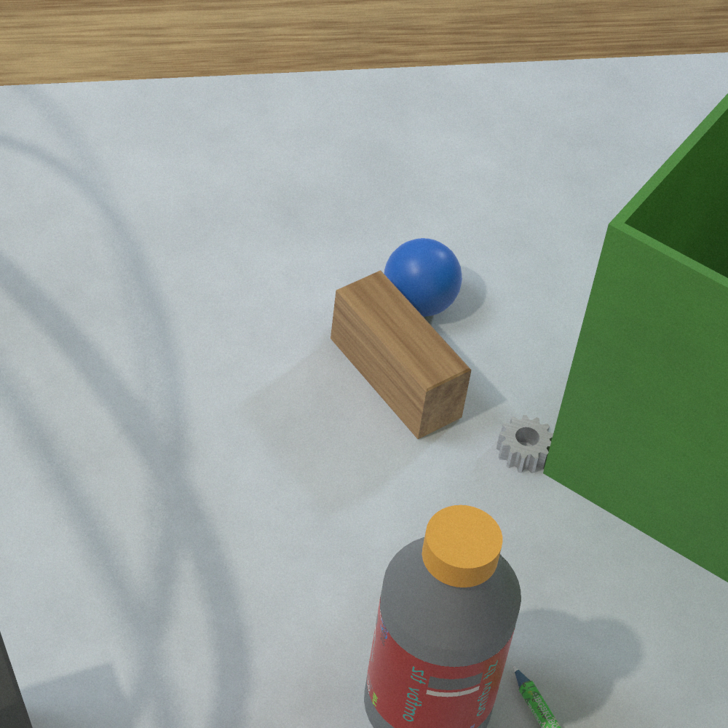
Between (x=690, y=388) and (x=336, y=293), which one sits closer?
(x=690, y=388)

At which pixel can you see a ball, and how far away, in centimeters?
(425, 274), 94.7 centimeters

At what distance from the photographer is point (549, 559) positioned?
0.884m

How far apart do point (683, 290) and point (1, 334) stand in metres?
0.349

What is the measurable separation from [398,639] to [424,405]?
0.171 meters

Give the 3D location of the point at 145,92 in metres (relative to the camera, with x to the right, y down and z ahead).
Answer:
(-0.123, -0.153, 1.069)

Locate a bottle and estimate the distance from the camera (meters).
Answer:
(443, 626), 0.743 meters

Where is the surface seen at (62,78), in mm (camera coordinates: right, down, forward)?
(-318, -301, 2011)

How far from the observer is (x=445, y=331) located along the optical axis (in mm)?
971

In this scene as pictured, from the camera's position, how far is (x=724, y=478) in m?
0.841

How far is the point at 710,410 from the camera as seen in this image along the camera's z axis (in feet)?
2.690

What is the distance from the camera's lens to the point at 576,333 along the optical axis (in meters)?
0.978

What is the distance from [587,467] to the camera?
894 millimetres

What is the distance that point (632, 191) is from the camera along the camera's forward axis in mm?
1052

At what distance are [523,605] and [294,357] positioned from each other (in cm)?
17.8

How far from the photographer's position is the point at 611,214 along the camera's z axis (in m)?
1.038

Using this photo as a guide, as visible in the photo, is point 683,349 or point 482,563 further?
point 683,349

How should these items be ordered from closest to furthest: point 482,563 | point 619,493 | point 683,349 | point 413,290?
1. point 482,563
2. point 683,349
3. point 619,493
4. point 413,290
